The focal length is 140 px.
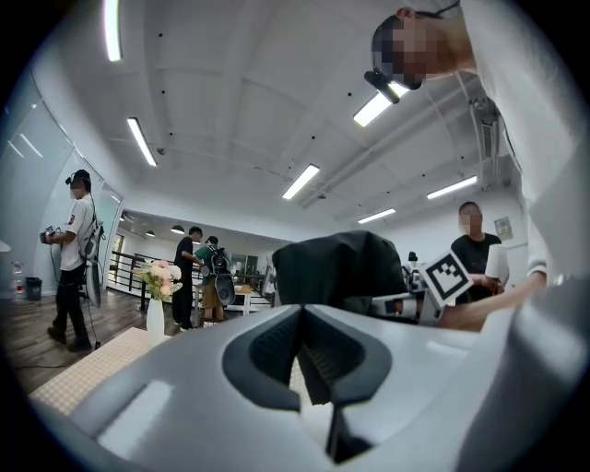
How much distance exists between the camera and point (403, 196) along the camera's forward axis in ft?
11.02

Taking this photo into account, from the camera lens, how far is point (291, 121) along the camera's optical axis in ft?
6.74

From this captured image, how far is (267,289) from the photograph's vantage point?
305.7cm

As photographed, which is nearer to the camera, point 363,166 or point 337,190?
point 363,166

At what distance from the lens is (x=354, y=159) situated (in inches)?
103.71

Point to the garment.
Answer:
(337, 268)

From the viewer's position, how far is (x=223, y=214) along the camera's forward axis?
11.236 feet

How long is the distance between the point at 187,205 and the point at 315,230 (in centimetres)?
386.8

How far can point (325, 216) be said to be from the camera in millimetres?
4966

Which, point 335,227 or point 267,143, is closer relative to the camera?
point 267,143

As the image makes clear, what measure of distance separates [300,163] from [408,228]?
13.002 ft

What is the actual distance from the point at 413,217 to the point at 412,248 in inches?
41.17

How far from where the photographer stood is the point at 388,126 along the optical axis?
5.832 ft

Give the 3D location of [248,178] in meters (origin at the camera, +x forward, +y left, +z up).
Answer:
(3.569, 1.353, 1.590)

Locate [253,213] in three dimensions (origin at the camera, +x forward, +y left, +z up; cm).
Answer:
(382.3, 123.3, 63.6)

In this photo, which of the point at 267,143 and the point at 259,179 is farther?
the point at 259,179

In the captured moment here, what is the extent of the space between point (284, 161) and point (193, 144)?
2.16m

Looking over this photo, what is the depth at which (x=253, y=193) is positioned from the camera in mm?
3920
